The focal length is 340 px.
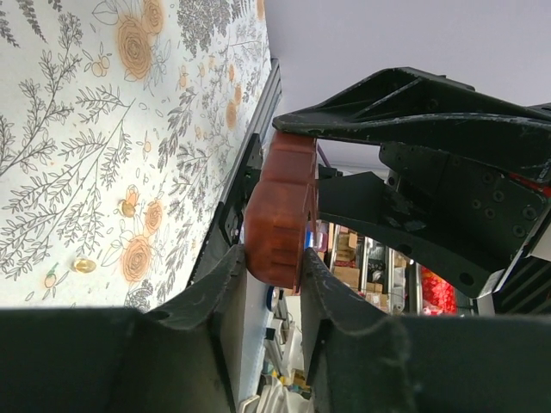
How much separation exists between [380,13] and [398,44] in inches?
2.71

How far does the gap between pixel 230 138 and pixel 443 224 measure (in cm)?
35.3

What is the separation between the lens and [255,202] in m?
0.13

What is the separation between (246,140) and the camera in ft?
1.81

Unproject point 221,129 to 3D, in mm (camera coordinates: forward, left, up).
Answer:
(446, 73, 106)

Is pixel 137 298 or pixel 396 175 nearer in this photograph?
pixel 396 175

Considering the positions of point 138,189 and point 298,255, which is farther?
point 138,189

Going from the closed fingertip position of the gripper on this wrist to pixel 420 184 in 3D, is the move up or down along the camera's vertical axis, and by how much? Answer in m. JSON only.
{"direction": "up", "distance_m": 0.034}

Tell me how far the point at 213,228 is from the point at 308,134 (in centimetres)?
30.9

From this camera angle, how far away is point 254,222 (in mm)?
125

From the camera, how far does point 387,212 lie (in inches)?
7.63

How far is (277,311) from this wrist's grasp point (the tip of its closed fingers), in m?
0.86

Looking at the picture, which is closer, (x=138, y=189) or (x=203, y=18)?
(x=138, y=189)

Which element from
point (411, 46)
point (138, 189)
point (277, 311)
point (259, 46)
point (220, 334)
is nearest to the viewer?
point (220, 334)

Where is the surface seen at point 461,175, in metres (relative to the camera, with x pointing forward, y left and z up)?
(0.172, -0.096, 0.017)

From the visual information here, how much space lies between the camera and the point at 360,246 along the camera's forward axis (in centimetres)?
432.7

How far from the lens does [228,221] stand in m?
0.48

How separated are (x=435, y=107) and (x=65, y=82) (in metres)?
0.21

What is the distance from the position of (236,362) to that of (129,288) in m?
0.23

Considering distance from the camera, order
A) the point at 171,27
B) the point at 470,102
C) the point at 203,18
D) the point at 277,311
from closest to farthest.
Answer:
the point at 470,102
the point at 171,27
the point at 203,18
the point at 277,311

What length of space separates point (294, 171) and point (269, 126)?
0.55 meters

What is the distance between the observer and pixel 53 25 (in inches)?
7.46

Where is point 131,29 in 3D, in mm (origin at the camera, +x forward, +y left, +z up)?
(252, 110, 137)

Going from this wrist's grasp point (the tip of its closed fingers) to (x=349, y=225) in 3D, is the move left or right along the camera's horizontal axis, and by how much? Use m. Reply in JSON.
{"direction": "right", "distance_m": 0.043}

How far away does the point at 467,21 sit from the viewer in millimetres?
570

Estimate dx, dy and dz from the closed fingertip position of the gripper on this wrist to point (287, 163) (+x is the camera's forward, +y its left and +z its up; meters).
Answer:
(-0.002, -0.007, 0.039)

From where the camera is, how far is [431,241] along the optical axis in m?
0.17
